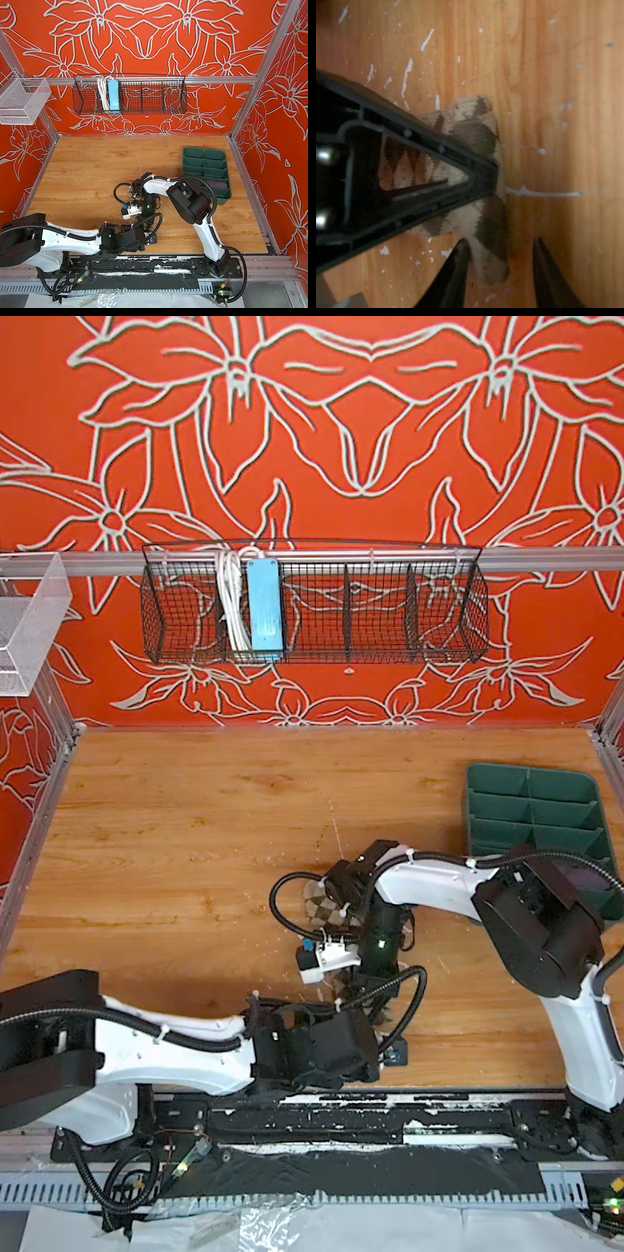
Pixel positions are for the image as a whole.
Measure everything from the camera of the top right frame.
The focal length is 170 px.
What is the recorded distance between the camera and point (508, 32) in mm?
93

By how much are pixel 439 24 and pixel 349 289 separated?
34.3 cm

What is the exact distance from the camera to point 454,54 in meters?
0.12

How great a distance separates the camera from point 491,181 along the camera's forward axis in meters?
0.09

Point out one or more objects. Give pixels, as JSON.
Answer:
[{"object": "beige argyle sock", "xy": [474, 136]}]

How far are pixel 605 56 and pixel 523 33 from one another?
0.04 metres

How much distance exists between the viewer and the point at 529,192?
3.70 inches

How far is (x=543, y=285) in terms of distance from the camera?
0.06 m

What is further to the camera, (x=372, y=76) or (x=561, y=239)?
(x=372, y=76)

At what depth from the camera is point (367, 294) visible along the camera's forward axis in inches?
9.65

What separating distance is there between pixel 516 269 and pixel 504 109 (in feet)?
0.30

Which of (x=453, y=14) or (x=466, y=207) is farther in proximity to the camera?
(x=453, y=14)

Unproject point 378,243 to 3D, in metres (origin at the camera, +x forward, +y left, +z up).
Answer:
(0.075, 0.035, -0.032)

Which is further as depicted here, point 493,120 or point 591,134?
point 493,120

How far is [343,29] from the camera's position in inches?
8.86

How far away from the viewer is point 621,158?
6.5 cm

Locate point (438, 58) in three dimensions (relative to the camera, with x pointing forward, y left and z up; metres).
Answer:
(0.130, 0.022, 0.066)
